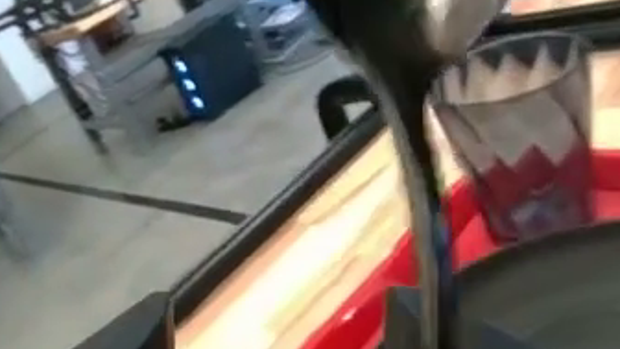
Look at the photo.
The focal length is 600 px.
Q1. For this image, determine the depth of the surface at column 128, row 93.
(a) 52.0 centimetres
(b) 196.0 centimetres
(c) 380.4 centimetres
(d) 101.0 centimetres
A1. c

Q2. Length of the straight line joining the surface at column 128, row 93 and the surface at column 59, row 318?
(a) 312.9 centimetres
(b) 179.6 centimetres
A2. b

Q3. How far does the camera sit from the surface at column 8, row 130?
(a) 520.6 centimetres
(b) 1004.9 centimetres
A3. a

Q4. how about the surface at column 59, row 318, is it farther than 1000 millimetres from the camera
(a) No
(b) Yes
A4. b

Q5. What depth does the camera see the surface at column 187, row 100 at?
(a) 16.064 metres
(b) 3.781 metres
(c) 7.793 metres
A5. b

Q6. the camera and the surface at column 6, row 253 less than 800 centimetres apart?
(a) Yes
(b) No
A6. a

